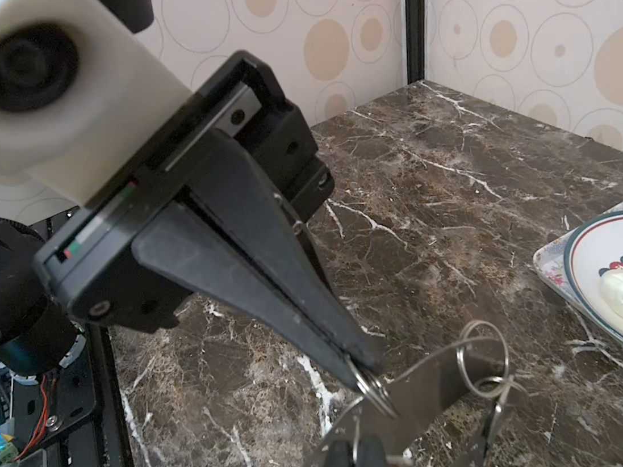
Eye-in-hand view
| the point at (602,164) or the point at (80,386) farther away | point at (602,164) |
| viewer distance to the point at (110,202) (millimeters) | 132 |
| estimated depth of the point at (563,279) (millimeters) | 358 |
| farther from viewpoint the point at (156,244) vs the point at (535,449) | point at (535,449) |
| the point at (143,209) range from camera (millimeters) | 126 |
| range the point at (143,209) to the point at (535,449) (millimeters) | 315 |
